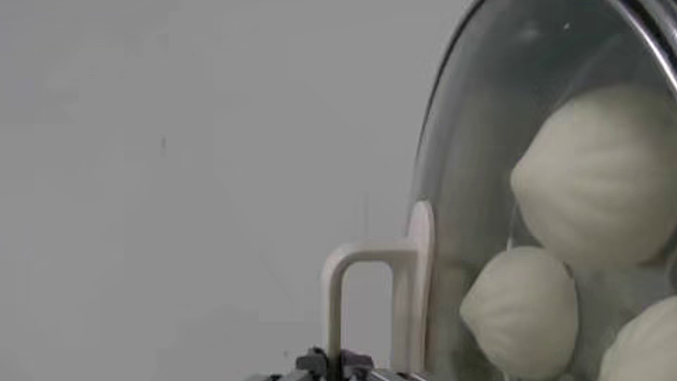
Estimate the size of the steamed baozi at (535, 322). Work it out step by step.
Actual size ≈ 6.6 cm
Edges: (483, 269), (570, 357)
Size in pixels = √((570 − 483)² + (357 − 269)²) = 124 px
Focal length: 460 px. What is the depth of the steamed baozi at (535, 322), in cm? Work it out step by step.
Depth = focal length × actual size ÷ size in pixels = 460 × 6.6 ÷ 124 = 24.5 cm
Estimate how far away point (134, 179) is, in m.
0.494
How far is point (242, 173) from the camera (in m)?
0.497
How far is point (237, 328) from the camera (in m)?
0.510
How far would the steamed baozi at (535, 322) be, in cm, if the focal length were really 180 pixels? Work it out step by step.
Depth = focal length × actual size ÷ size in pixels = 180 × 6.6 ÷ 124 = 9.6 cm
